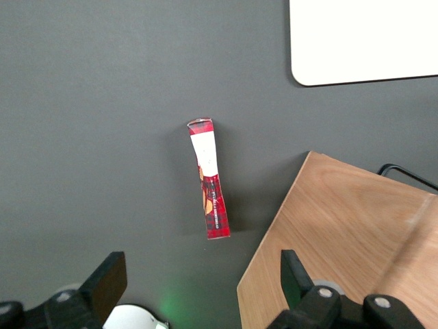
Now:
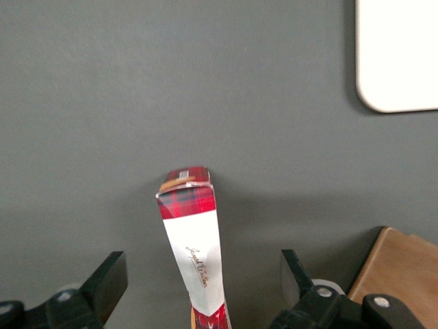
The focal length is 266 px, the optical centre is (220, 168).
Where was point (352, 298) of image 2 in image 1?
[290, 189]
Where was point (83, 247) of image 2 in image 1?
[145, 161]
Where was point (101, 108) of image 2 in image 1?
[154, 86]
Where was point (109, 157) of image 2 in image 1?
[158, 112]
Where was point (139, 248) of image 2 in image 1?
[174, 162]
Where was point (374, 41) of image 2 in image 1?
[300, 46]
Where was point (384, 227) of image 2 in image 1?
[309, 151]
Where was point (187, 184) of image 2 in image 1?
[200, 120]
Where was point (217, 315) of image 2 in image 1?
[214, 177]
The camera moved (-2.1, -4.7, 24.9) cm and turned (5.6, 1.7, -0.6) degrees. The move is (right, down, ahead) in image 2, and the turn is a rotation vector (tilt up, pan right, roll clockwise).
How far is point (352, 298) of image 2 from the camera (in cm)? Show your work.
Match in image 1: (290, 189)
Lens distortion: small
Without the rotation = (290, 189) rotated by (-5.6, -1.7, 0.6) degrees = (282, 216)
Shift in y = 216 - 298 = -82 px
Pixels from centre = 216 - 168 = 48 px
Depth = (focal length * move down - pixels from centre * move ahead) / shift = (266 * (-4.7) - 48 * 24.9) / (-82) = (-1250.2 - 1195.2) / (-82) = -2445.4 / (-82) = 29.8 cm
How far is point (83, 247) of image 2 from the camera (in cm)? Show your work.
Match in image 1: (145, 161)
Lens distortion: small
Without the rotation = (145, 161) rotated by (-5.6, -1.7, 0.6) degrees = (136, 186)
Shift in y = 186 - 247 = -61 px
Pixels from centre = 186 - 168 = 18 px
Depth = (focal length * move down - pixels from centre * move ahead) / shift = (266 * (-4.7) - 18 * 24.9) / (-61) = (-1250.2 - 448.2) / (-61) = -1698.4 / (-61) = 27.8 cm
